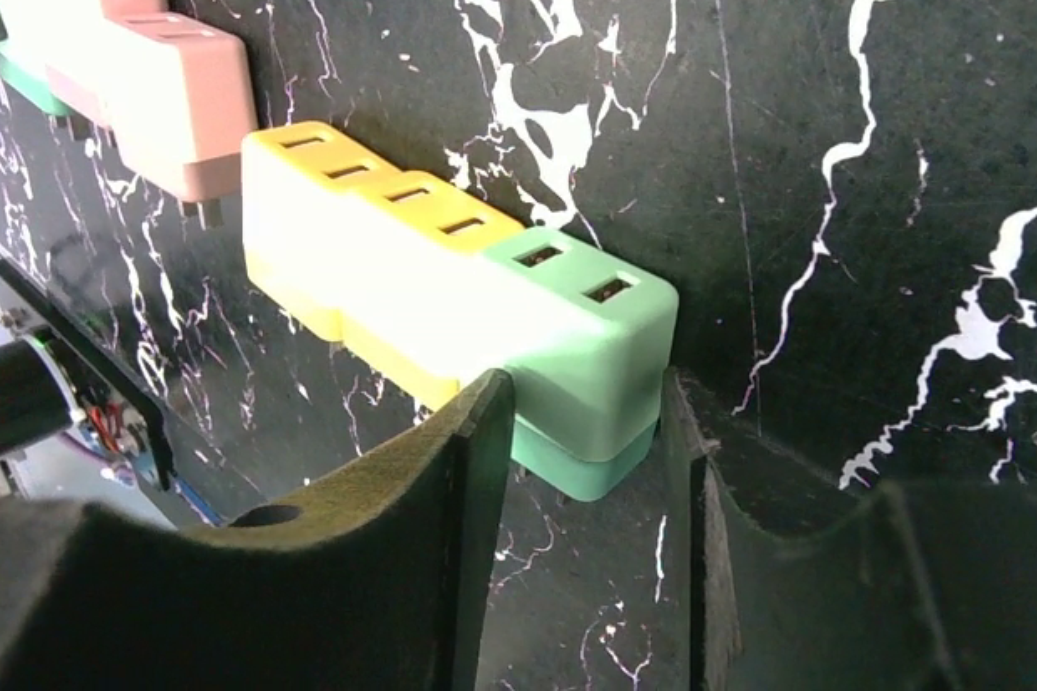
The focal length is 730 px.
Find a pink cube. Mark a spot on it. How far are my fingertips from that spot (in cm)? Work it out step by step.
Where the fingertips would meet: at (583, 383), depth ≈ 14.9 cm
Pink cube: at (179, 81), depth ≈ 19.4 cm
Forward = object depth − fingertip depth = 19.4 − 14.9 = 4.5 cm
Right of the fingertips ≈ -11.2 cm
Down from the fingertips ≈ -7.6 cm
Total distance = √(forward² + right² + down²) = √(4.5² + (-11.2)² + (-7.6)²) = 14.3 cm
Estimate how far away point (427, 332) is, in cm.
16.1
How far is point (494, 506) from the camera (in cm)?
13.0
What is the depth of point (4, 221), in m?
0.431
